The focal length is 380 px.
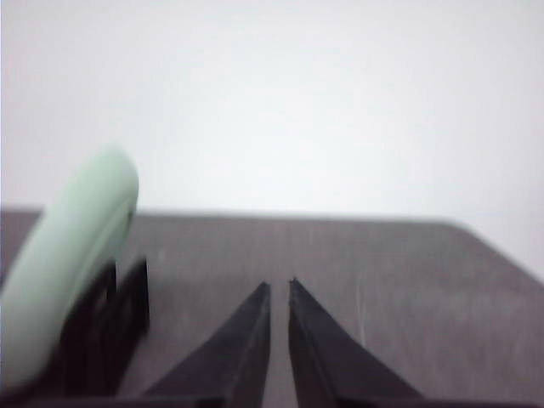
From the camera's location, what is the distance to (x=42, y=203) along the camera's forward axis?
2.350 ft

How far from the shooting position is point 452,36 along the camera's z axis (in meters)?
0.669

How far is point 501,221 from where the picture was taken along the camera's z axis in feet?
2.584

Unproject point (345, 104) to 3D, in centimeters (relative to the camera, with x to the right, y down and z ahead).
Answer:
(12.0, -17.8, 69.8)

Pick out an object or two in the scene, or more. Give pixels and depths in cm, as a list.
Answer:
- pale green plate (68,255): 24.2 cm

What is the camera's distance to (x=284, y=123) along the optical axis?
70.2 centimetres

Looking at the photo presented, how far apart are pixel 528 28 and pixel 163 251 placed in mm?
722

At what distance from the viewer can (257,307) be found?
104 mm

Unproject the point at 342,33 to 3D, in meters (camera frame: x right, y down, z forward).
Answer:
(0.107, -0.290, 0.660)

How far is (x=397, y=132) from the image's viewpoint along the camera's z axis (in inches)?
28.30

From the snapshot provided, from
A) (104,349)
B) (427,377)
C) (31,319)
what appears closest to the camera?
(31,319)

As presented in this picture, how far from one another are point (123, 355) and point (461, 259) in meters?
0.493

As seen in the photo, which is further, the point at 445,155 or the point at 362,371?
the point at 445,155

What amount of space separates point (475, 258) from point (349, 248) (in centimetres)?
19.3

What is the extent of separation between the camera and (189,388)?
69 millimetres

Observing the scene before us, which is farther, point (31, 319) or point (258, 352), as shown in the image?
point (31, 319)

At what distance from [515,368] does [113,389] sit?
1.189 feet

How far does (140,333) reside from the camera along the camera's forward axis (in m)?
0.386
